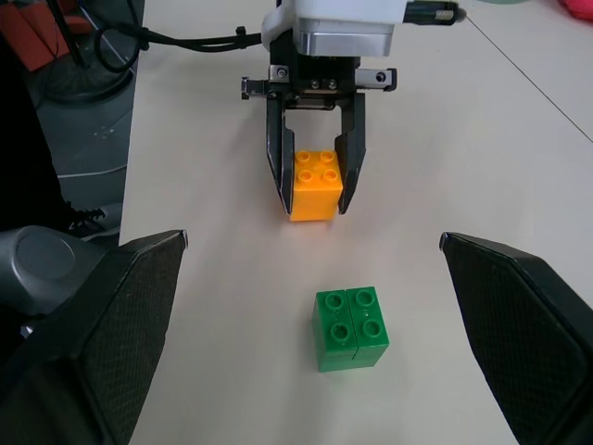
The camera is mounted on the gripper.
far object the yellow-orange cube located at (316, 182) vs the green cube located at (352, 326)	The yellow-orange cube.
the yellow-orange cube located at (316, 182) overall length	4.5 centimeters.
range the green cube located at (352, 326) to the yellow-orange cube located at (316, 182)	8.8 centimeters.
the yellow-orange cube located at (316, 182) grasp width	2.9 centimeters.
